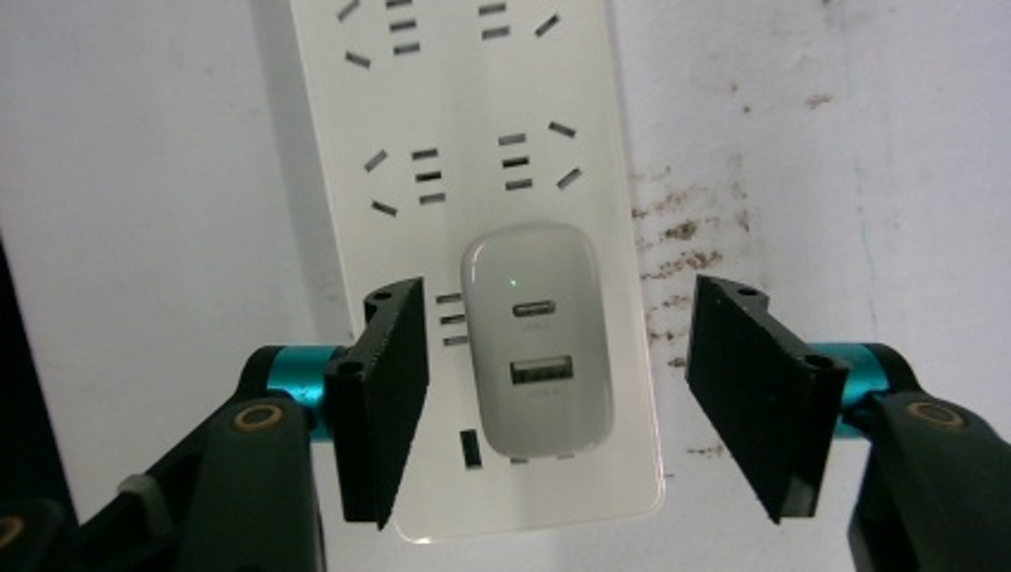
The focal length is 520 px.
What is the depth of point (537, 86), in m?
0.144
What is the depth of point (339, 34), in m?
0.145
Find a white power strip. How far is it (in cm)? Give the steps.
Position in the image: (466, 96)
Endpoints: (344, 273), (633, 238)
Span in the image = sqrt((633 - 344)^2 + (273 - 238)^2) = 291 px
Actual span: about 8.5 cm
Distance = focal length * actual span / span in the image = 520 * 8.5 / 291 = 15.2 cm
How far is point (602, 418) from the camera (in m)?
0.150
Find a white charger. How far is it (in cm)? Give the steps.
Position in the image: (532, 280)
Endpoints: (524, 224), (552, 454)
Span in the image = sqrt((552 - 524)^2 + (454 - 224)^2) = 232 px
Actual span: about 6.6 cm
Distance = focal length * actual span / span in the image = 520 * 6.6 / 232 = 14.8 cm
